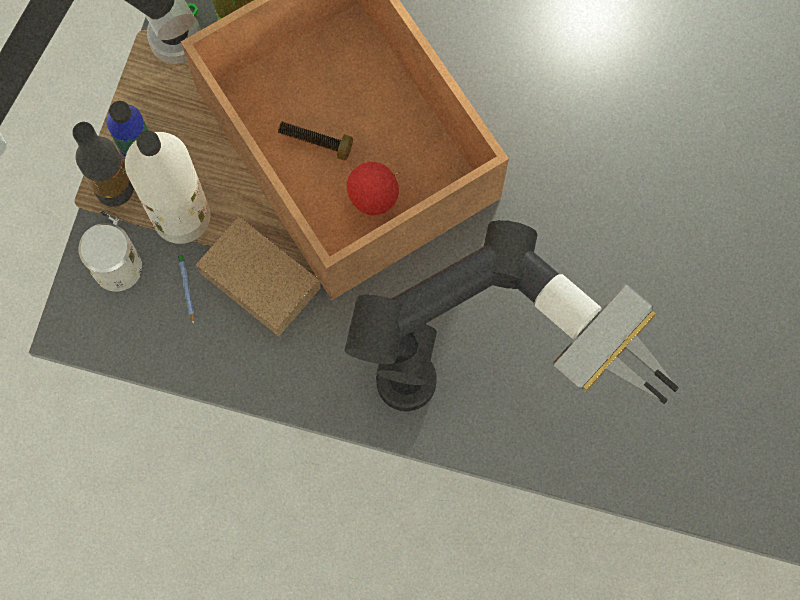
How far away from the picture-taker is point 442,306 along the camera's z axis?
6.347ft

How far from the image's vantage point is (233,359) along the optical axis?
221.0cm

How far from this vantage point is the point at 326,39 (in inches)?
92.00

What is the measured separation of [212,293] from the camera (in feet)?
7.338

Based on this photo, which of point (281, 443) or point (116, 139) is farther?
point (281, 443)

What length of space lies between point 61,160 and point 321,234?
1.169 meters

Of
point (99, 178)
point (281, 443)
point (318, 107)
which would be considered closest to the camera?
point (99, 178)

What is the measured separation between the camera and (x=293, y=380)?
7.225ft

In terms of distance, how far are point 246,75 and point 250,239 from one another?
0.283m

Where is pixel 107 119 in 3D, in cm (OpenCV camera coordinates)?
(-42.9, -26.4, 220.2)

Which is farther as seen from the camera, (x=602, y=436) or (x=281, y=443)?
(x=281, y=443)

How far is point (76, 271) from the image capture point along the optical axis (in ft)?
7.367

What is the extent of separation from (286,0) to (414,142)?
28.8 cm

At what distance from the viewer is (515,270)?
1.952 m

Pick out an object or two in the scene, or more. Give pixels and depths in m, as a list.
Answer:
- can [110, 257]: 2.136 m

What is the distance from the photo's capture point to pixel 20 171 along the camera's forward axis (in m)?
3.224

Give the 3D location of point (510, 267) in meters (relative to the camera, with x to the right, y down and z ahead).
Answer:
(0.143, -0.042, 1.950)

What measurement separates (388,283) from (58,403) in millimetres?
1119
